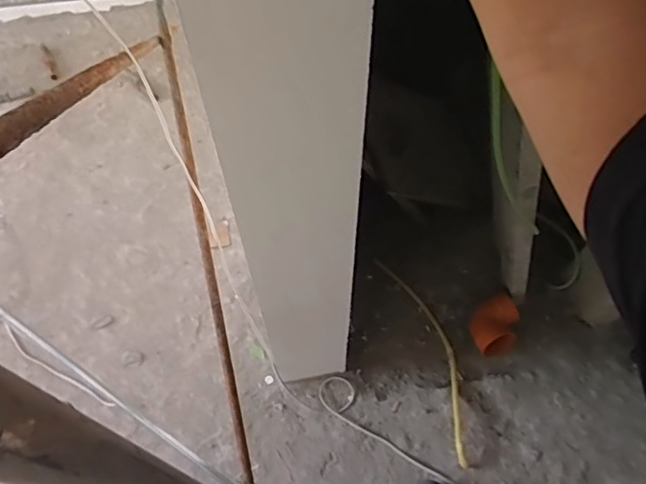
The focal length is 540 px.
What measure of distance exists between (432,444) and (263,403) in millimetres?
527

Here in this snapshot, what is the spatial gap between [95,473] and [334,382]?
4.764ft

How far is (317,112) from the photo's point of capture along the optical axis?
0.65m

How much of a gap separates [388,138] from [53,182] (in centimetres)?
132.4

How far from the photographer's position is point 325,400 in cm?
168.0

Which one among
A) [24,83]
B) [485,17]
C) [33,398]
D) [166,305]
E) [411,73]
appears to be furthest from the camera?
[24,83]

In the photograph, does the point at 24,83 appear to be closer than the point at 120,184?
No

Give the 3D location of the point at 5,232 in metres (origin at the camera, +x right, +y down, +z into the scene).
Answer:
(-1.201, -0.036, 2.029)

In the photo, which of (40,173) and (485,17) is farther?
(40,173)

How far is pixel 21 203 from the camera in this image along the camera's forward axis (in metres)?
2.07

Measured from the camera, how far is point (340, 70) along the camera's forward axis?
61.1cm

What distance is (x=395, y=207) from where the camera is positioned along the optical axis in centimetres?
188.5

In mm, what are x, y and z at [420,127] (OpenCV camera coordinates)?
(316, -369, 1733)

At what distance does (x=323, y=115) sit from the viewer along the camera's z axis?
652 mm

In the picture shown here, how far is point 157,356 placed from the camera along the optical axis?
1770mm

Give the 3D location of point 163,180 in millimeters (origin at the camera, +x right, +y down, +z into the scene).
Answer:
(-648, -249, 2182)

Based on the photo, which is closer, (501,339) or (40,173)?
(501,339)

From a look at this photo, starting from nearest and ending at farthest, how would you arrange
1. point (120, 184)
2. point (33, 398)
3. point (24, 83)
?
point (33, 398)
point (120, 184)
point (24, 83)

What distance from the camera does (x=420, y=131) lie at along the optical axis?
1.74 m

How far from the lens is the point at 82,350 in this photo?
1775 millimetres

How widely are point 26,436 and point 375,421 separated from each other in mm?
1523

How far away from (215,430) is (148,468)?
1374 mm

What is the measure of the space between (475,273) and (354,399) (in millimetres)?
651
